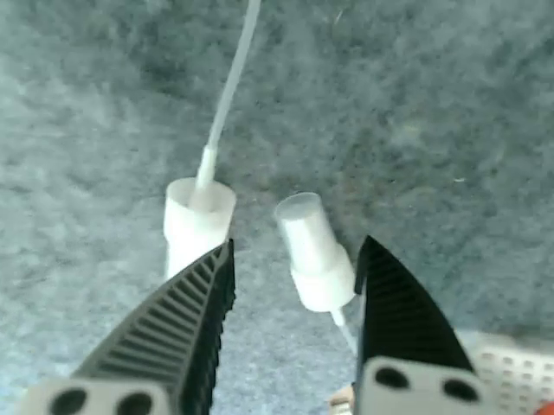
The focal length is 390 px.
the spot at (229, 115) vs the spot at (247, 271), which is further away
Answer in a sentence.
That's the spot at (247, 271).

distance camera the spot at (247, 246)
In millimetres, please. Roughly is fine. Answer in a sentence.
I'd say 155mm.

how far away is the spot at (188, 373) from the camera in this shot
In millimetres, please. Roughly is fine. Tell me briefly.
Close to 82mm.

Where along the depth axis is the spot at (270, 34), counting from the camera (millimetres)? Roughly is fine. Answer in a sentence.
I'd estimate 119mm.

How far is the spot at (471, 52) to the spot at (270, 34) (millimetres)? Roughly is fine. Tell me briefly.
Roughly 64mm in a straight line.

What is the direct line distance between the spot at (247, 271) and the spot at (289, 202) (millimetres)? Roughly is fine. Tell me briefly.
About 37mm.

